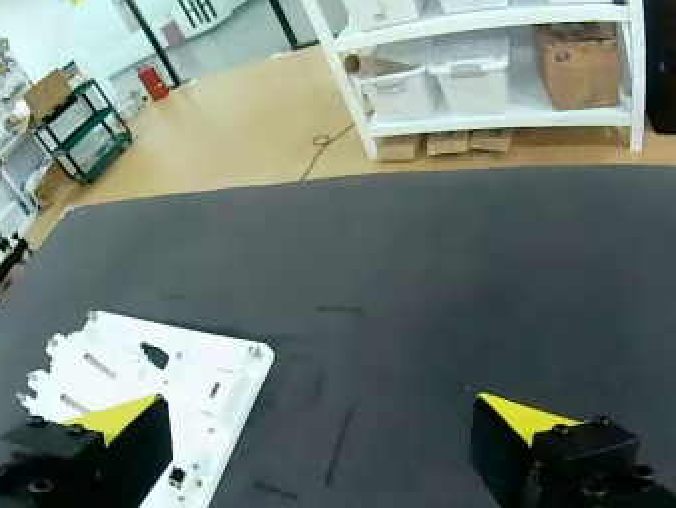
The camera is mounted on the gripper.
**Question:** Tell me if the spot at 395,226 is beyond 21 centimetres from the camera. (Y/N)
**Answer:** Y.

